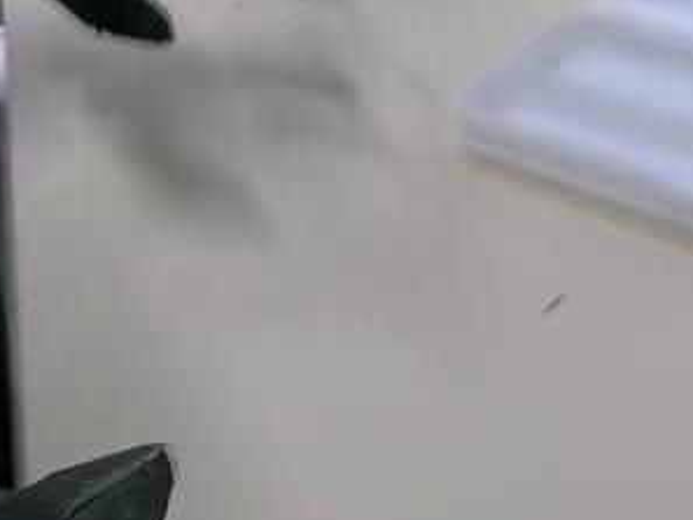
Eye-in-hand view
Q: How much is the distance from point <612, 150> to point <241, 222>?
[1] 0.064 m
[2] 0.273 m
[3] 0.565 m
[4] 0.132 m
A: [4]
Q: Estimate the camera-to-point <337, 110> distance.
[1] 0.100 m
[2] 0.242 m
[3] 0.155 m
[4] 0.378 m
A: [4]
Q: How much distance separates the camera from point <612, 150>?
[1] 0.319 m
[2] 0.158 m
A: [1]
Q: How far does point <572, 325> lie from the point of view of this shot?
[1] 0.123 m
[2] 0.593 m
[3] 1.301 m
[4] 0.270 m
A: [4]
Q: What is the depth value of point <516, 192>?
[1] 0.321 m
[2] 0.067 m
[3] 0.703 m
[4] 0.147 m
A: [1]
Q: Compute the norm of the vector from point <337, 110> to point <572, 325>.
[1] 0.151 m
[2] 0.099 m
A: [1]
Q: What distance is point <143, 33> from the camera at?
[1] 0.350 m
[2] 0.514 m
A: [1]
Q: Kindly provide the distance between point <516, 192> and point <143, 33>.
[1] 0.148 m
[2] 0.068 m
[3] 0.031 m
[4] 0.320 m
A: [1]
